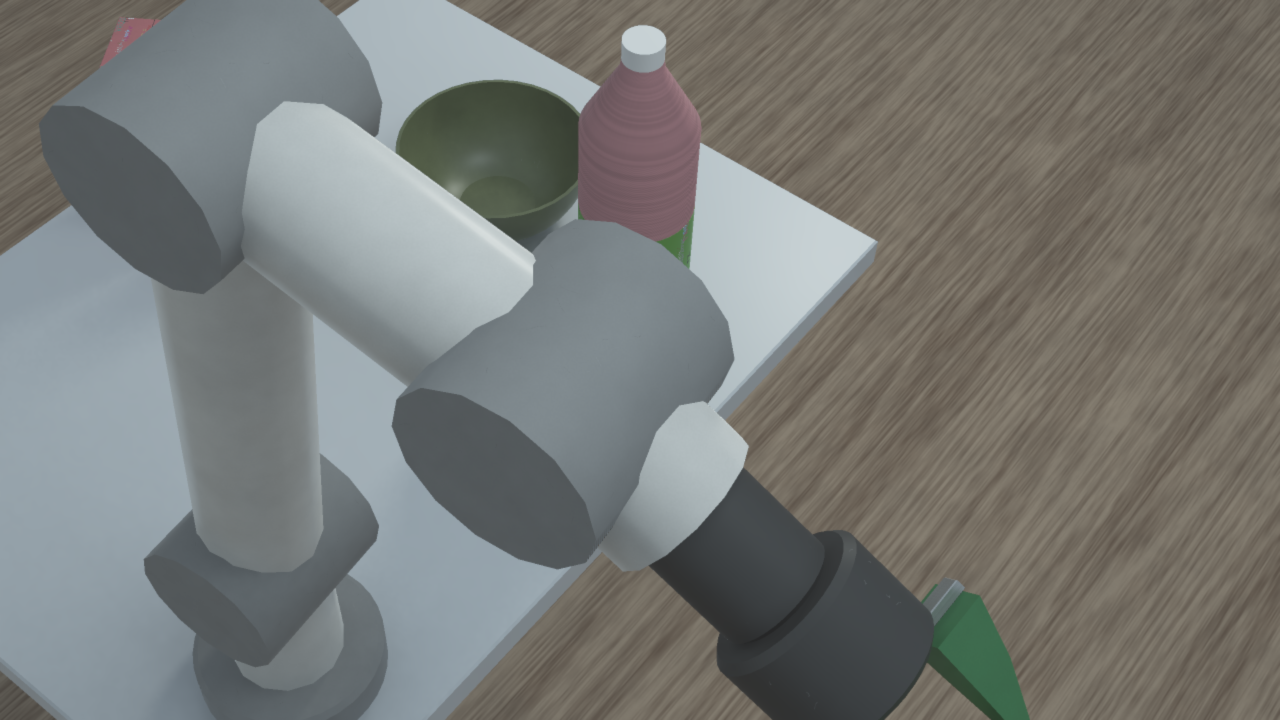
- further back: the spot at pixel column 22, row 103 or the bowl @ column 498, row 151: the spot at pixel column 22, row 103
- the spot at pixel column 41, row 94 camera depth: 243 cm
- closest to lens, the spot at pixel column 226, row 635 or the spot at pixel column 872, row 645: the spot at pixel column 872, row 645
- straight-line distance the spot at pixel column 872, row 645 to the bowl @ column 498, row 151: 87 cm
